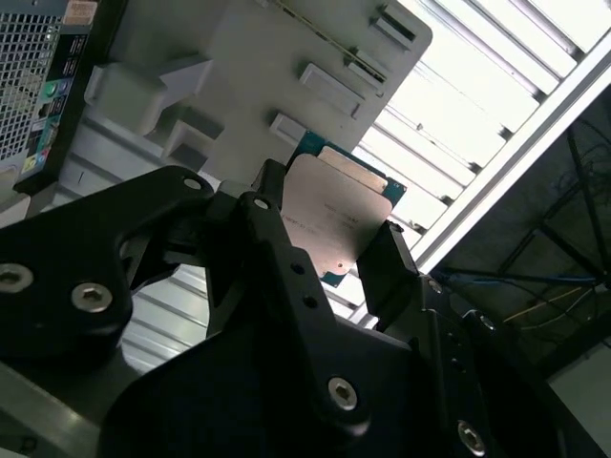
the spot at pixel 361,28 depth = 297 mm
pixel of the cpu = 333,204
